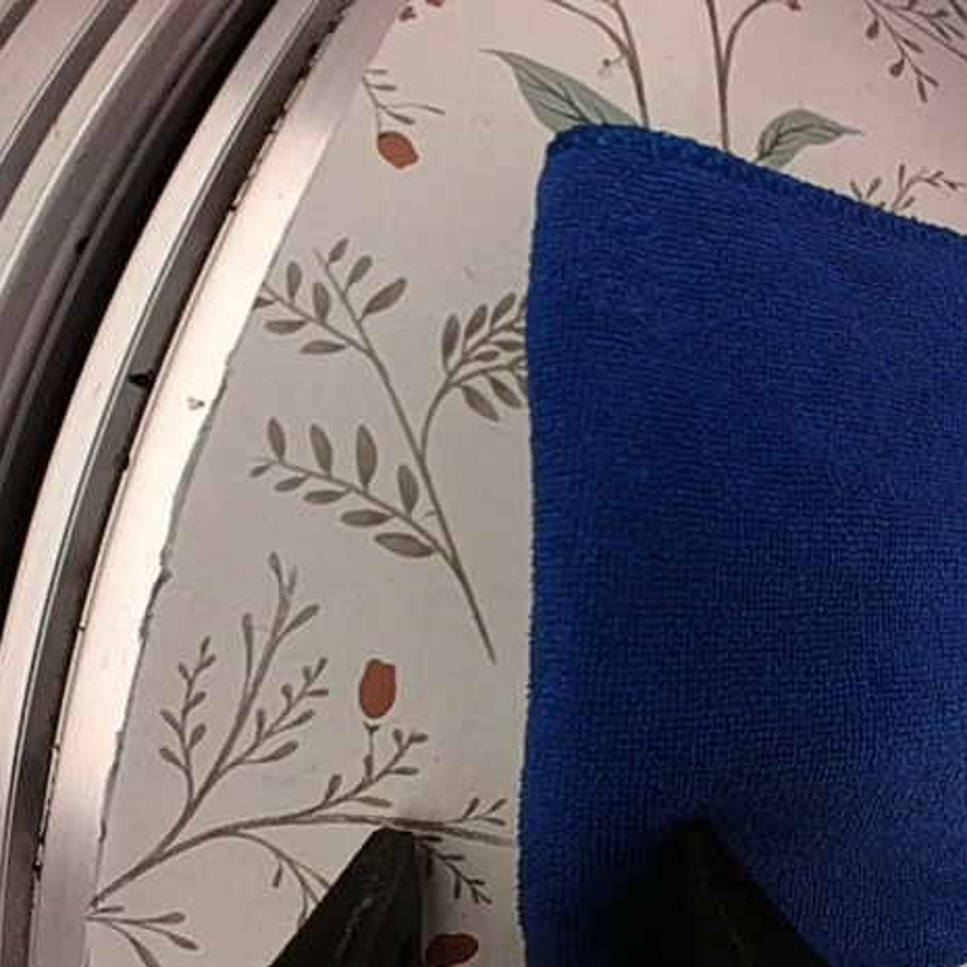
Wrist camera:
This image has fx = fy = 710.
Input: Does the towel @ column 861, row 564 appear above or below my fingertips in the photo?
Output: above
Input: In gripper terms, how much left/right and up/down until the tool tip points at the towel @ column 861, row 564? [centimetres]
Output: right 4.9 cm; up 3.5 cm
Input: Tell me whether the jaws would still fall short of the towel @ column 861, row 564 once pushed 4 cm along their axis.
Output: no
